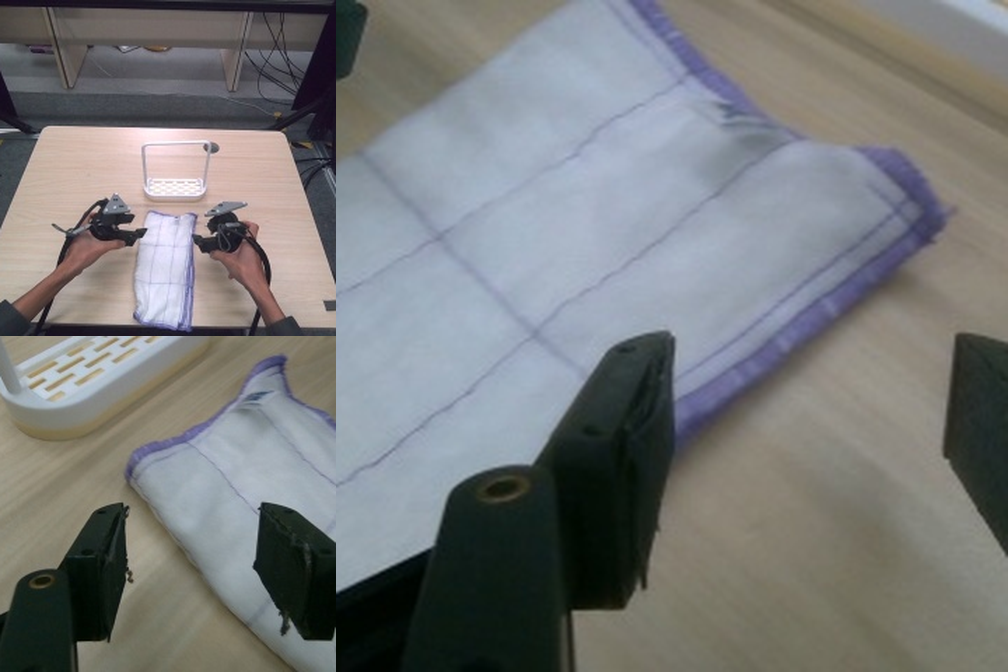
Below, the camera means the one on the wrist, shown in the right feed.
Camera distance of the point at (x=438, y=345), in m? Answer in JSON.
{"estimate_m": 0.171}
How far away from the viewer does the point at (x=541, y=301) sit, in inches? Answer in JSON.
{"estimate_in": 6.8}
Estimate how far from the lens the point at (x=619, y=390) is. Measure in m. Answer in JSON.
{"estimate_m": 0.082}
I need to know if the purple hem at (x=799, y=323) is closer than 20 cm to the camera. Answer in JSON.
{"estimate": true}
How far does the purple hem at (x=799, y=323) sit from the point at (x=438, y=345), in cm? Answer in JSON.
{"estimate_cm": 9.6}
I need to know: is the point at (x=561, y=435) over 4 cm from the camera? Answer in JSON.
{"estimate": true}
